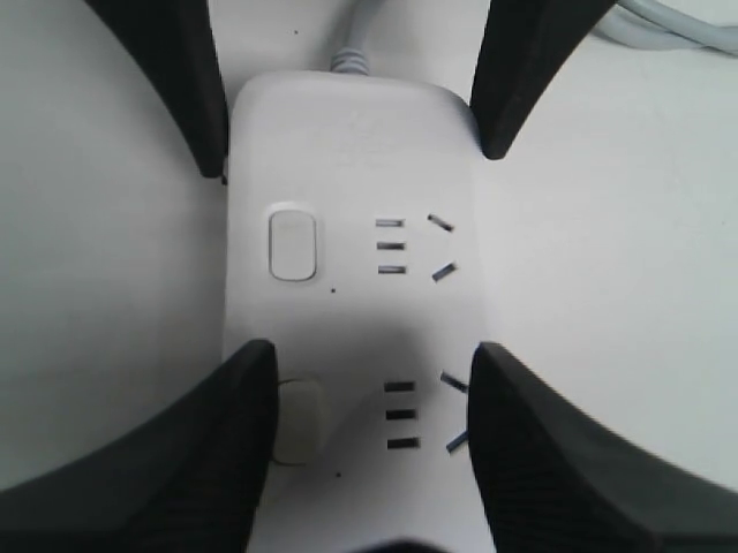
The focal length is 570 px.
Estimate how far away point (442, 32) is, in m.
0.207
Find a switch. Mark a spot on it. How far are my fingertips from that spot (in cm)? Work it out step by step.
Where the fingertips would meet: at (376, 412), depth ≈ 12.0 cm
Switch: at (293, 250), depth ≈ 14.2 cm
Ahead = object depth − fingertip depth = 14.2 − 12.0 = 2.2 cm
Right of the fingertips ≈ -2.0 cm
Down from the fingertips ≈ -3.4 cm
Total distance = √(ahead² + right² + down²) = √(2.2² + (-2.0)² + (-3.4)²) = 4.5 cm
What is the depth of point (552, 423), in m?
0.084
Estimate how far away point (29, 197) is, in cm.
15.9
